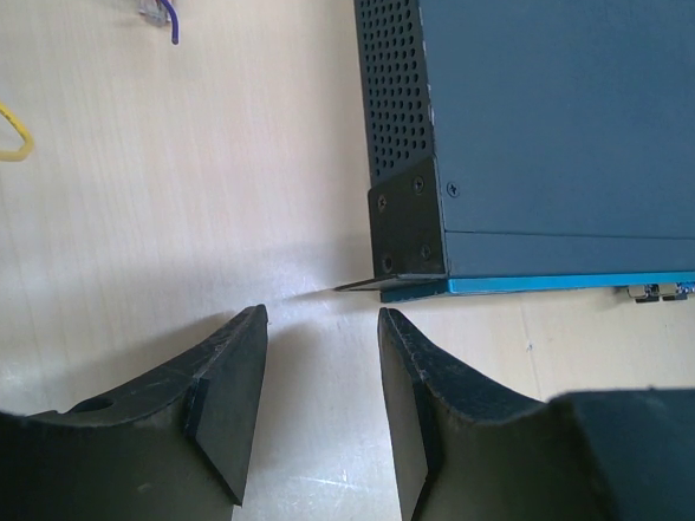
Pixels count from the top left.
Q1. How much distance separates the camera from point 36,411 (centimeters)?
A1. 12.7 centimeters

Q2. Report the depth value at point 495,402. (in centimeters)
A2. 7.2 centimeters

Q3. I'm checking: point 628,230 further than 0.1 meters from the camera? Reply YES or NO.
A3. YES

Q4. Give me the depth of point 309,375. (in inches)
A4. 6.6 inches

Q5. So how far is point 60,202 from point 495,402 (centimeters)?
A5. 13.5 centimeters

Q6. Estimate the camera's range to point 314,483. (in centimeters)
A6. 16.1 centimeters

